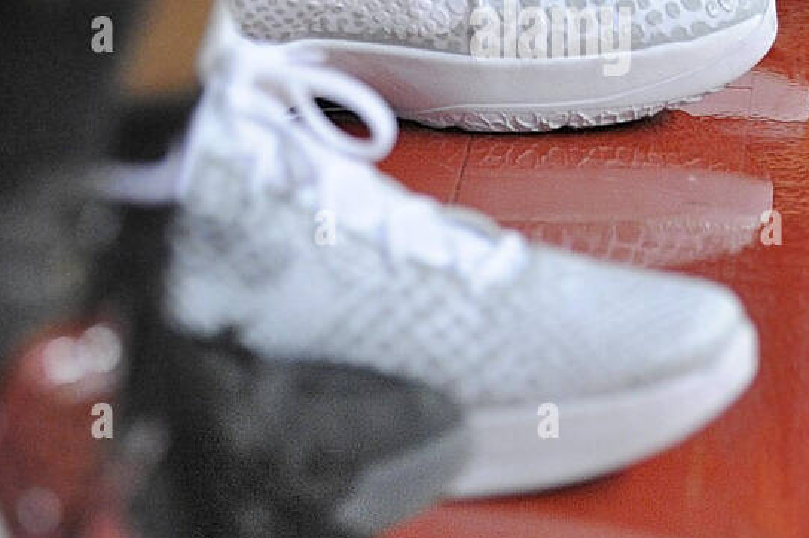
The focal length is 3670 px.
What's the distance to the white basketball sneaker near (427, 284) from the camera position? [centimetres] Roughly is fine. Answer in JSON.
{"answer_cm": 143}
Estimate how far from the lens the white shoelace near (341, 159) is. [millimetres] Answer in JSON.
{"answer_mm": 1435}
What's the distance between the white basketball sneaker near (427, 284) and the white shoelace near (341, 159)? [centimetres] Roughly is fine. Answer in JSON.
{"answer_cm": 6}
